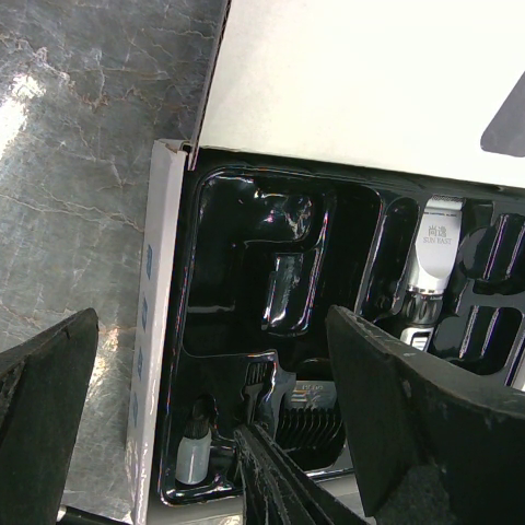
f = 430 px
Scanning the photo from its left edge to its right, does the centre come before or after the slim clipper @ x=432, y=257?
before
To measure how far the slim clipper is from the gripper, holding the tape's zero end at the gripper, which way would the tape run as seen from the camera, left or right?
right
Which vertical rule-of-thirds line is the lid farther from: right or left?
left
